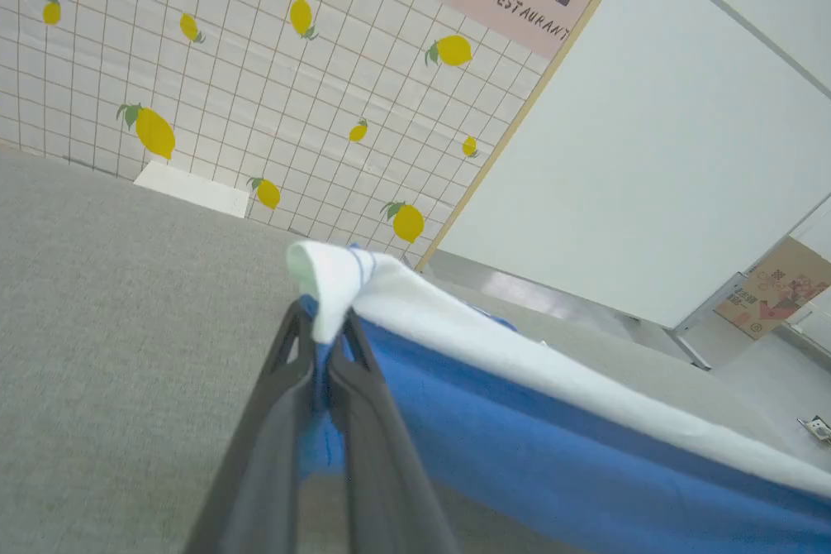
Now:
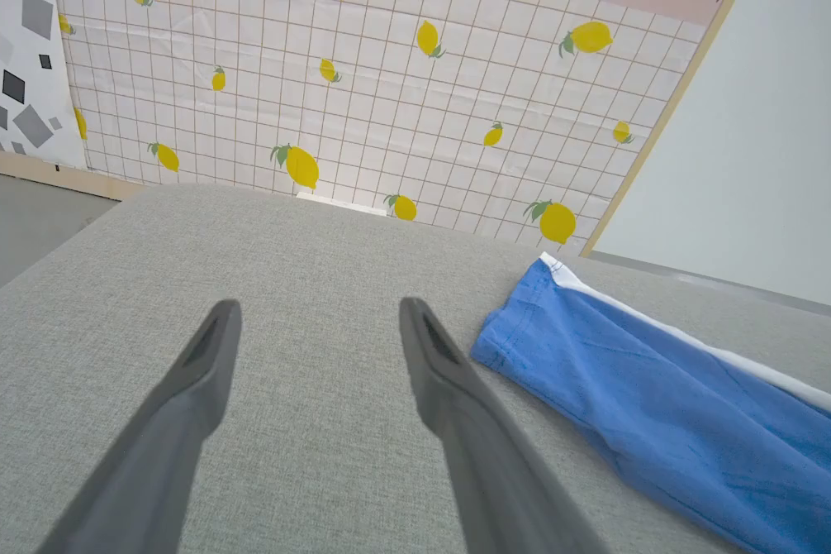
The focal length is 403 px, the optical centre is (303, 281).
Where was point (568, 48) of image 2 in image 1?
[433, 57]
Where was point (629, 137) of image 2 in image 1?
[475, 152]
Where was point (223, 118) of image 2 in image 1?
[57, 60]
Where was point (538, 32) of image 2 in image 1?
[408, 35]
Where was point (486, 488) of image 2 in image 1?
on the gripper
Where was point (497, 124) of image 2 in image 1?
[363, 121]
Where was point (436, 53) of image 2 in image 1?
[309, 34]
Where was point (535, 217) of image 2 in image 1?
[390, 215]
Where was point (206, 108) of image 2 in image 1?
[34, 44]
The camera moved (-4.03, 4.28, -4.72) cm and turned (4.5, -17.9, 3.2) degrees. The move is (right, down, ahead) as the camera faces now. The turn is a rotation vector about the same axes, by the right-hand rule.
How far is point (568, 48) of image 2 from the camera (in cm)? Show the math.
Same point in image 1: (433, 57)
Lens distortion: small
With the camera's turn undone = (433, 57) rotated by (-4.5, 17.9, -3.2) degrees = (569, 54)
Shift in y = 54 - 48 = 6 px, too small to triangulate
Estimated depth ~ 70.1 cm
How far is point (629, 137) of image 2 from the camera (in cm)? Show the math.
Same point in image 1: (475, 152)
Lens distortion: too large to triangulate
Estimated depth ~ 75.7 cm
